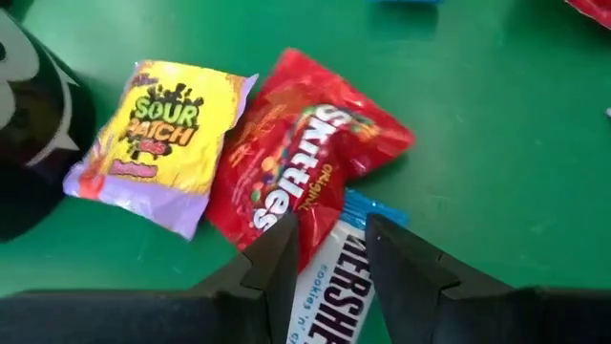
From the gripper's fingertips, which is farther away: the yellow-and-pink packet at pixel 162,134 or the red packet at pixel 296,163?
the yellow-and-pink packet

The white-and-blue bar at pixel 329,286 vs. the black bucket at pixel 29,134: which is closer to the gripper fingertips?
the white-and-blue bar

